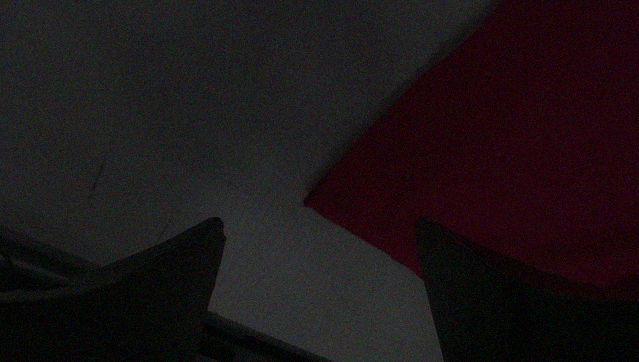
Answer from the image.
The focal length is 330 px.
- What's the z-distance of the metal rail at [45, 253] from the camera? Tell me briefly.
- The metal rail at [45, 253] sits about 7.5 inches away.
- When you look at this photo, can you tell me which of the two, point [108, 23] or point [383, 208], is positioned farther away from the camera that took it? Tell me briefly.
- I think point [383, 208].
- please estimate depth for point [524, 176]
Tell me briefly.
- 6.6 inches from the camera.
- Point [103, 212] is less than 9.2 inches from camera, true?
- yes
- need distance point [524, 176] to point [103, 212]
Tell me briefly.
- They're about 8.9 inches apart.
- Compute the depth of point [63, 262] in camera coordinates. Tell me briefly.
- Point [63, 262] sits about 7.6 inches away.
